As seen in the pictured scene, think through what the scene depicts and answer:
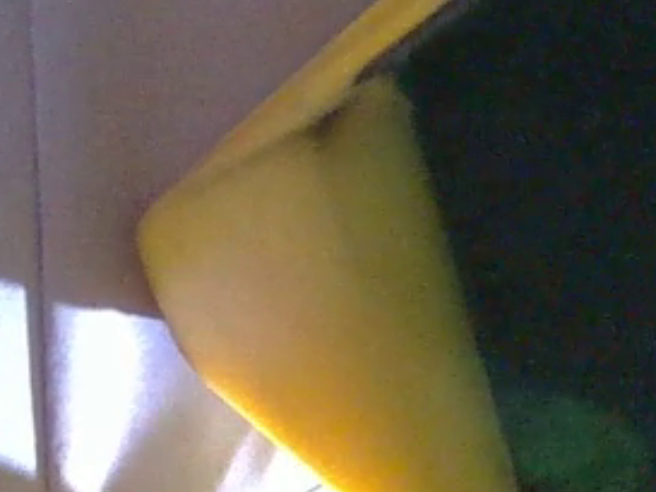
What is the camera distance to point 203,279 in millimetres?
69

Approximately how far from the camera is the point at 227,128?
8.6 centimetres

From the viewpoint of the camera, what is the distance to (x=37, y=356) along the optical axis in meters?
0.08

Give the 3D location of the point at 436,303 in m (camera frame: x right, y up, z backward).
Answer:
(0.006, -0.003, -0.050)

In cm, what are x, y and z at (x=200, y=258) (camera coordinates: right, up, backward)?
(-0.9, -0.1, -6.8)

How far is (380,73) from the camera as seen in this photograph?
4.6 cm

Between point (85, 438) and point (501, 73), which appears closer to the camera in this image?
point (501, 73)

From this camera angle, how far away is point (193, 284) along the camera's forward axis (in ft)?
0.23

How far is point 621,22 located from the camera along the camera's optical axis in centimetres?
4.2

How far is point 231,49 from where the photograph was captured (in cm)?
8.5

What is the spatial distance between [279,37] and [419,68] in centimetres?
4.5

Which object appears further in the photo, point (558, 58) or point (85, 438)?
point (85, 438)

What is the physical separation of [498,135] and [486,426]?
1.6cm

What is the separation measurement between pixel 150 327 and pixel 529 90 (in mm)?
49

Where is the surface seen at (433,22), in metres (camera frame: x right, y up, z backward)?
(0.005, 0.011, -0.045)

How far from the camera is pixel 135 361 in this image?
0.08m

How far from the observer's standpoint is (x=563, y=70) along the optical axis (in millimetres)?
43
